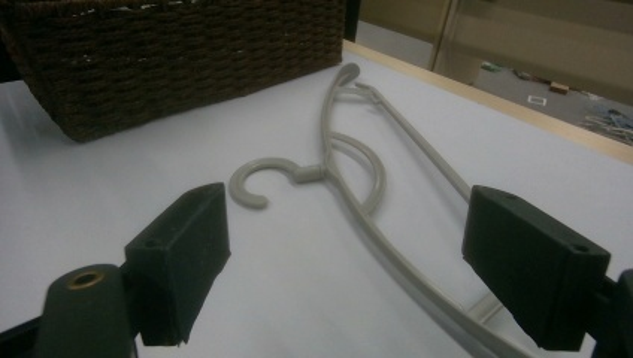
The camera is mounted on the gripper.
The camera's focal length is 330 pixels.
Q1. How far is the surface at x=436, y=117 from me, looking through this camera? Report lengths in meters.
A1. 0.39 metres.

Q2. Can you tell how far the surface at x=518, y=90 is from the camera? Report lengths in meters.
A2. 2.09 metres.

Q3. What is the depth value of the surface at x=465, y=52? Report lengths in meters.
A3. 1.63 metres.

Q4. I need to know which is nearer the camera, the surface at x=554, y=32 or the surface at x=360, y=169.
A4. The surface at x=360, y=169.

